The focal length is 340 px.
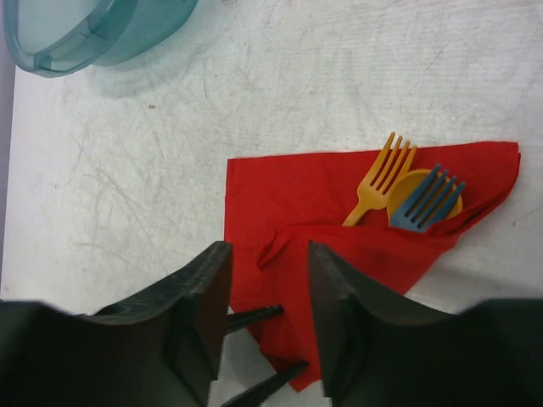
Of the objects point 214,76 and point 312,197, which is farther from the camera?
point 214,76

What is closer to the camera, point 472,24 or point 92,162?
point 472,24

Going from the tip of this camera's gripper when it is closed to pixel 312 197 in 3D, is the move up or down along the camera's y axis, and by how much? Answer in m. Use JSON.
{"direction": "up", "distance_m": 0.022}

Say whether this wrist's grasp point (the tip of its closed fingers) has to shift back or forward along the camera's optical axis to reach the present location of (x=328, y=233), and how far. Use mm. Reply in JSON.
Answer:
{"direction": "forward", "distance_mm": 68}

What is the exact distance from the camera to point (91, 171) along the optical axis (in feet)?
1.37

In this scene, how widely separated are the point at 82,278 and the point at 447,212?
42.9cm

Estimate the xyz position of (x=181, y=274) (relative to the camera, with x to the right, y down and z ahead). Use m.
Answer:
(-0.026, 0.021, 0.100)

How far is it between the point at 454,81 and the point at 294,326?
0.599 ft

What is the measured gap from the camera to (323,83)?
9.18 inches

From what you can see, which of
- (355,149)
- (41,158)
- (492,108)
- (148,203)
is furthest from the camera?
(41,158)

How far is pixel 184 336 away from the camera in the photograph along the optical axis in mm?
66

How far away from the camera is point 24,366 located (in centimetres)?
2.9

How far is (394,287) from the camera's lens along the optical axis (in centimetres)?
19.1

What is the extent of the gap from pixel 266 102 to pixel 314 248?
16.4 centimetres

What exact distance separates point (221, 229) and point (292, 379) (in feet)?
0.42

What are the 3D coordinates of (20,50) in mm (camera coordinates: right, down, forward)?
(-253, -154, 335)

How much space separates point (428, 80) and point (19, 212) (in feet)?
2.08

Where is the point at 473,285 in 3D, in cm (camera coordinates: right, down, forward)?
(11.1, 4.5, 18.1)

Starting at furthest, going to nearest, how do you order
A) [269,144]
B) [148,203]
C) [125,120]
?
[125,120], [148,203], [269,144]

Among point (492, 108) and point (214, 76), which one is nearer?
point (492, 108)

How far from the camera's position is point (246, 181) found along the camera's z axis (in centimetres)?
27.0

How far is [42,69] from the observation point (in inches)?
12.30

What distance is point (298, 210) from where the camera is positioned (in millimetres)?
242

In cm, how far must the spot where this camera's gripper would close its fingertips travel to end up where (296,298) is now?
9.9

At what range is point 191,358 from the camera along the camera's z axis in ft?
0.23

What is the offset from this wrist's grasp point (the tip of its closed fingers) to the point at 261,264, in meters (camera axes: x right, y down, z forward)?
(-0.003, 0.028, 0.101)

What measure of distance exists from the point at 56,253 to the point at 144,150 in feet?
0.80
